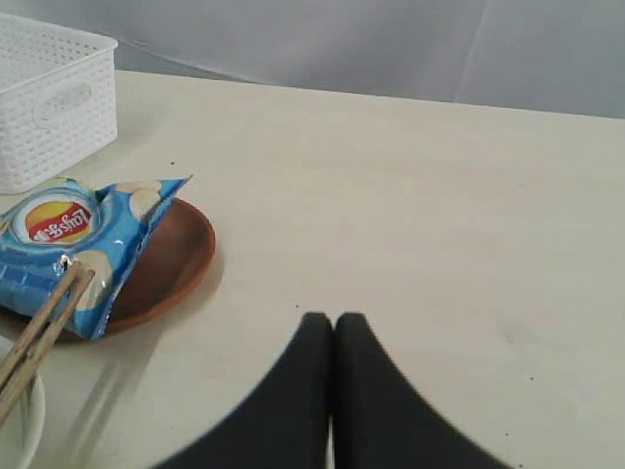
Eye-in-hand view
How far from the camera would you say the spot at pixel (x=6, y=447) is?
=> 29cm
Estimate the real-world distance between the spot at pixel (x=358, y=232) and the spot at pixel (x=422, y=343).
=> 12cm
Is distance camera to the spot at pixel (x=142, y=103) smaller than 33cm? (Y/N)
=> N
